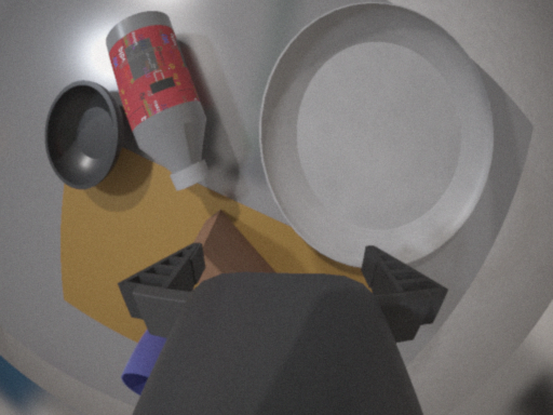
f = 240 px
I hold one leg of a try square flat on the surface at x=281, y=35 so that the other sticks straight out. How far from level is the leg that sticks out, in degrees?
90
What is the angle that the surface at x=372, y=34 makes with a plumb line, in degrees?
58
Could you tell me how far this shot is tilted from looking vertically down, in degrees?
20
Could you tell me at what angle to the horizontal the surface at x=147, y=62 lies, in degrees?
21
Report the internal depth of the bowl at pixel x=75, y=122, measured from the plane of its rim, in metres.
0.028
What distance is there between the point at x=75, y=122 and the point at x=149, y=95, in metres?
0.132
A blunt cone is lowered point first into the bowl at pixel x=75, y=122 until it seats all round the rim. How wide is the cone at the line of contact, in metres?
0.093
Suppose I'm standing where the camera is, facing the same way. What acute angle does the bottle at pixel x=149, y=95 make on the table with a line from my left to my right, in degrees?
70
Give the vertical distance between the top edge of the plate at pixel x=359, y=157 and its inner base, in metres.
0.025
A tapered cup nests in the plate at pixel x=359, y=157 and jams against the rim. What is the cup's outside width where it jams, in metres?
0.246
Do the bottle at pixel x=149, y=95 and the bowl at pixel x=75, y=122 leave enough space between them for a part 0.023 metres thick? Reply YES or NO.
NO
